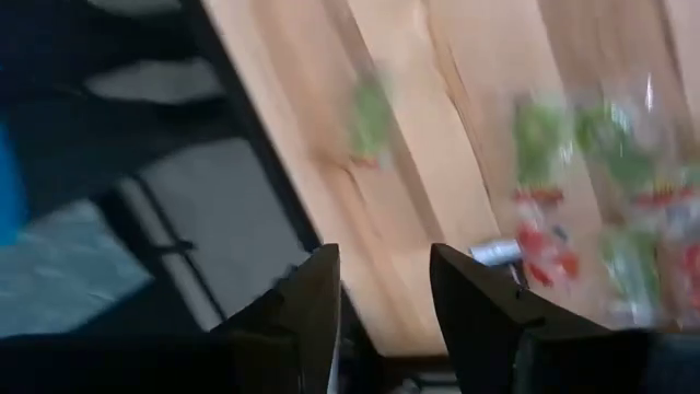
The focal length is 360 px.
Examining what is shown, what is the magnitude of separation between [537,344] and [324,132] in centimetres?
20.5

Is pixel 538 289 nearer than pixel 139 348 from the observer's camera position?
No

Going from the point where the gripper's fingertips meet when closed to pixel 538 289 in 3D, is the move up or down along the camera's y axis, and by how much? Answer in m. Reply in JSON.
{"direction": "down", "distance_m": 0.039}

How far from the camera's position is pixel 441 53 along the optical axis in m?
0.193

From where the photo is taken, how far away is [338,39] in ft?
0.699

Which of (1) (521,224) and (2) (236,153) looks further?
(2) (236,153)

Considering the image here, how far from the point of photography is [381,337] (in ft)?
0.965

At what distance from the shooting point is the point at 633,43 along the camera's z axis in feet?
0.520

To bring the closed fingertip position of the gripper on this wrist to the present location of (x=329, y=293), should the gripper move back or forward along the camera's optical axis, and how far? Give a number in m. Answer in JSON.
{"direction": "back", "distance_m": 0.027}

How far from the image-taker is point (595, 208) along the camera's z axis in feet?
0.623

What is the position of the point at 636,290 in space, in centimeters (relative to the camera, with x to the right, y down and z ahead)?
(15.4, 5.2, 19.4)

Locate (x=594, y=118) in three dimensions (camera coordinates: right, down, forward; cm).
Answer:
(11.8, -3.9, 17.5)

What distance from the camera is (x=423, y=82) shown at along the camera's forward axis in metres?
0.203

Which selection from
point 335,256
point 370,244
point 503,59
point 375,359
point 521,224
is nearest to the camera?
point 335,256

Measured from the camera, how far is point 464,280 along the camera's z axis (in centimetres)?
8.0

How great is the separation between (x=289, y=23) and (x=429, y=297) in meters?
0.209

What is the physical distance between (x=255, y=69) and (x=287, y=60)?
1.08 inches

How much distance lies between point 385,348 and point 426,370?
0.126ft

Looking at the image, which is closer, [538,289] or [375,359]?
[538,289]

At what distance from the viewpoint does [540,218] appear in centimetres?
20.4

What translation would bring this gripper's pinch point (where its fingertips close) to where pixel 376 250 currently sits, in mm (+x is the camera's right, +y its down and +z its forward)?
(4, 20, 152)

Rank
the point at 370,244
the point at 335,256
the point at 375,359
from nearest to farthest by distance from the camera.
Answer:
the point at 335,256
the point at 370,244
the point at 375,359

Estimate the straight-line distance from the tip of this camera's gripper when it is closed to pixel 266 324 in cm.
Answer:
5.6

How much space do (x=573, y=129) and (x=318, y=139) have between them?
152 millimetres

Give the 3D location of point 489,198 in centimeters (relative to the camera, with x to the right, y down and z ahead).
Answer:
(7.9, 0.1, 21.3)

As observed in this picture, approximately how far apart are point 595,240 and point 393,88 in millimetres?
143

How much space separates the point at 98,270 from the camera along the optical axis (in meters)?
1.408
